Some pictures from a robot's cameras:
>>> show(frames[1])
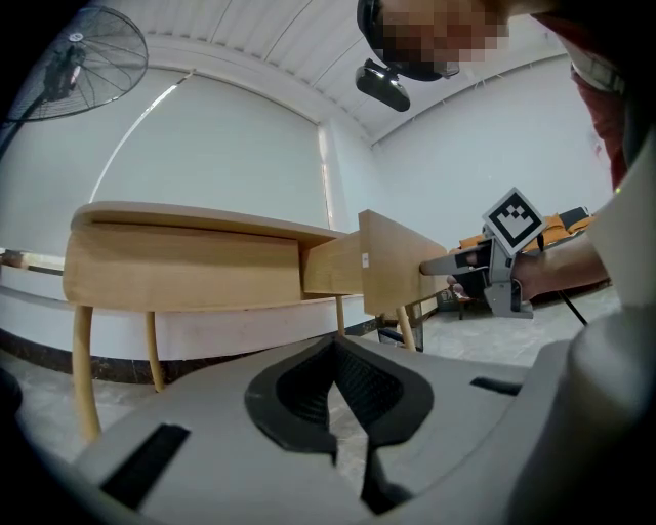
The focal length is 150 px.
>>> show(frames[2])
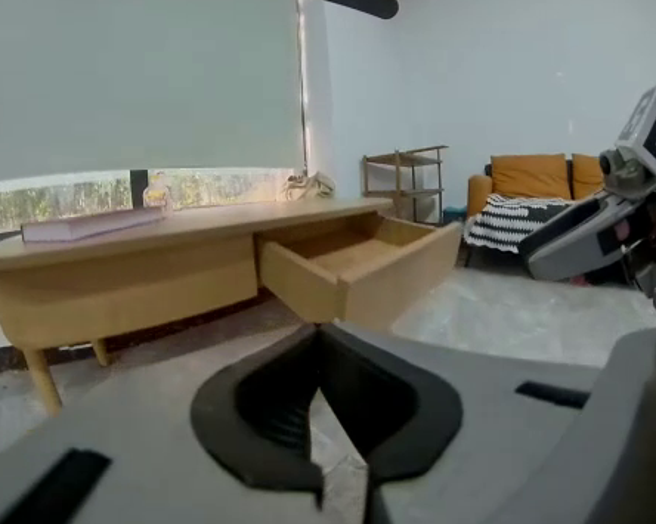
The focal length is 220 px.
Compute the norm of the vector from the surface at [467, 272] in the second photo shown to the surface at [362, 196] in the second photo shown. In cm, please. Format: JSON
{"estimate_cm": 79}
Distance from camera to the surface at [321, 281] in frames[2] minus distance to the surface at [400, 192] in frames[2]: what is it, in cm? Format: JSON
{"estimate_cm": -93}
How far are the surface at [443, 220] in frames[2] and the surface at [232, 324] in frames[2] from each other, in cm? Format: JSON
{"estimate_cm": 161}
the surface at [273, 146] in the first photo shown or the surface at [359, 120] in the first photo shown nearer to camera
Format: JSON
{"estimate": "surface at [273, 146] in the first photo shown"}
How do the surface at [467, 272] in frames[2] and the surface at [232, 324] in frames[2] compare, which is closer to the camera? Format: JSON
{"estimate": "surface at [232, 324] in frames[2]"}
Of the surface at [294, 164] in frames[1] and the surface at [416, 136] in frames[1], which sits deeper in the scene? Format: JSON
{"estimate": "surface at [416, 136] in frames[1]"}
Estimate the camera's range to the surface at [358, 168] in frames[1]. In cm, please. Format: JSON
{"estimate_cm": 173}
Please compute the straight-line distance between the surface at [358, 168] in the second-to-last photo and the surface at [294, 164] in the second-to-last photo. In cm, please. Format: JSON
{"estimate_cm": 82}
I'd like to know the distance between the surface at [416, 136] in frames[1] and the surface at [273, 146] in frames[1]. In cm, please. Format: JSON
{"estimate_cm": 214}
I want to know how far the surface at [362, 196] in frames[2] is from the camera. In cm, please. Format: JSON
{"estimate_cm": 140}
